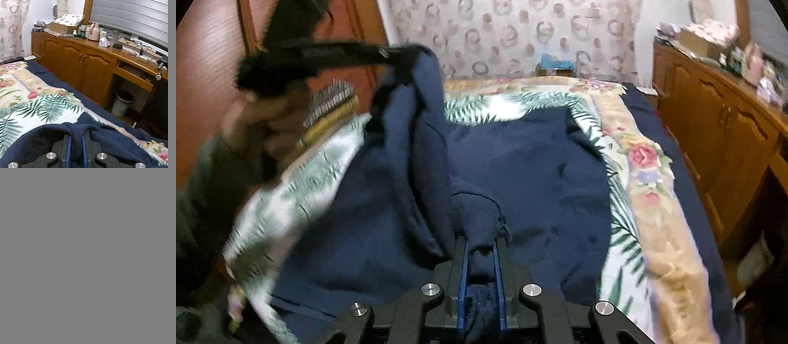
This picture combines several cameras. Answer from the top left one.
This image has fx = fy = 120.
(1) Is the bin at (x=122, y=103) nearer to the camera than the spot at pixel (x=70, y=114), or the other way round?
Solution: the spot at pixel (x=70, y=114)
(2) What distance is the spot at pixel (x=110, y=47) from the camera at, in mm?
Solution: 1292 mm
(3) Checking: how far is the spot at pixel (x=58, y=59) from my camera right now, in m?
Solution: 1.526 m
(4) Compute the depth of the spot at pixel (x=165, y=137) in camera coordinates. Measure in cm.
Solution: 59.5 cm
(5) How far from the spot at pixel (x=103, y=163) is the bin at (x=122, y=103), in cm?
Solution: 128.0 cm
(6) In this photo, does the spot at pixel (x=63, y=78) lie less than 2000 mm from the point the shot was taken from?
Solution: yes
